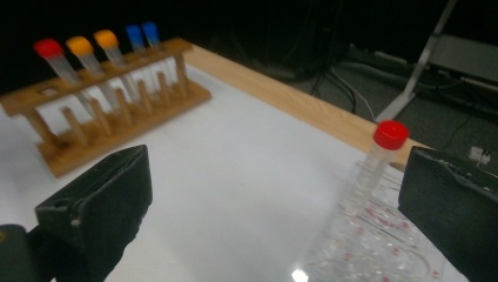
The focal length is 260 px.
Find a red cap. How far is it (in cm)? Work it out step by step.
Position in the image: (391, 133)
Edges: (384, 147), (396, 123)
Size in the image = √((396 - 384)² + (147 - 123)²) = 27 px
True size ≈ 2.0 cm
Distance = focal length · true size / size in the image = 260 · 2.0 / 27 = 19.3 cm
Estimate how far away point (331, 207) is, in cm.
27.8
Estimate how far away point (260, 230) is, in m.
0.258
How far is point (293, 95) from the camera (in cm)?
47.5
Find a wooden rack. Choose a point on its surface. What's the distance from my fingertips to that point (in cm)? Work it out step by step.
Where the fingertips would meet: at (268, 155), depth ≈ 11.2 cm
Wooden rack: at (69, 148), depth ≈ 32.0 cm
Forward = object depth - fingertip depth = 32.0 - 11.2 = 20.8 cm
Right of the fingertips ≈ -23.4 cm
Down from the fingertips ≈ 0.4 cm
Total distance = √(forward² + right² + down²) = √(20.8² + (-23.4)² + 0.4²) = 31.3 cm
